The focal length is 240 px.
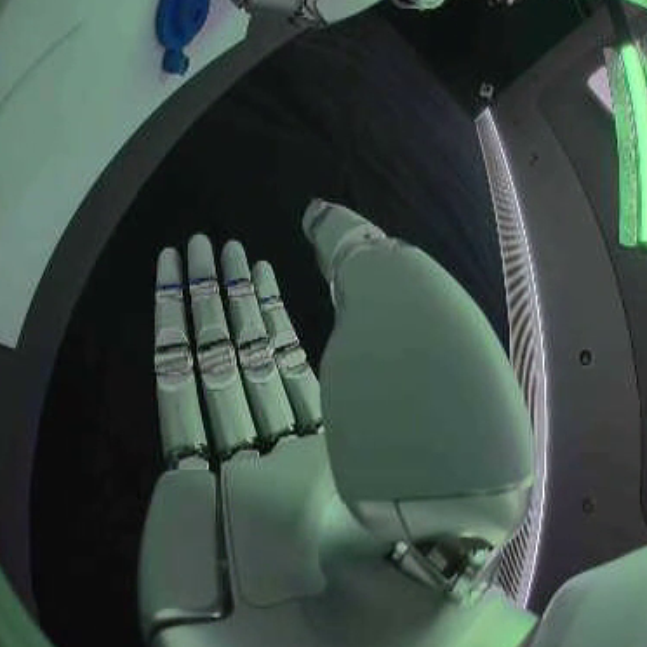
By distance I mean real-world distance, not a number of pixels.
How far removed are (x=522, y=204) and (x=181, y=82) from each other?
2.05 meters

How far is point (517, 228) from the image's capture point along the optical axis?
127.0cm

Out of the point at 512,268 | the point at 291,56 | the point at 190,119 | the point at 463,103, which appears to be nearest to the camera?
the point at 190,119

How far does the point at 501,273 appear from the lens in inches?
51.05

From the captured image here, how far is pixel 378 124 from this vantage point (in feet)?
3.24

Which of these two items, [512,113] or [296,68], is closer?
[296,68]

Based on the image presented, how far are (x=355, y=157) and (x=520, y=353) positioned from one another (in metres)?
1.28

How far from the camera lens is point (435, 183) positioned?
1.11 m

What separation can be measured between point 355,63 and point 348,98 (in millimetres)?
359

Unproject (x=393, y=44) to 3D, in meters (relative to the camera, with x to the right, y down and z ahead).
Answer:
(0.574, -1.896, 1.354)

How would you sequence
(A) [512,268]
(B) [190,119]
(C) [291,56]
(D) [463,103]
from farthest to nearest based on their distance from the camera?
1. (D) [463,103]
2. (A) [512,268]
3. (C) [291,56]
4. (B) [190,119]

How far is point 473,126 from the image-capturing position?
1.75 metres

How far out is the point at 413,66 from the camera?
138.9cm

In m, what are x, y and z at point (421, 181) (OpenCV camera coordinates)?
(0.507, -0.585, 1.053)

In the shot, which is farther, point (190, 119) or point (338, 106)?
point (338, 106)

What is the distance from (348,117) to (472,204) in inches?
38.32

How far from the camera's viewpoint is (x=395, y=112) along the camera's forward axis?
42.72 inches

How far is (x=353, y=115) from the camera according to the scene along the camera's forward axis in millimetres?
919

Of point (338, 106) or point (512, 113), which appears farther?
point (512, 113)

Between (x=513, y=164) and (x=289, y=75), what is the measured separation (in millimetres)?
1873

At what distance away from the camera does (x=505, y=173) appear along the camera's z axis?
143.0 cm

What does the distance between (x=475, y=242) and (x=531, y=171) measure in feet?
2.91

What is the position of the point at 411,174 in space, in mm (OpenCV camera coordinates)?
(437, -594, 1022)
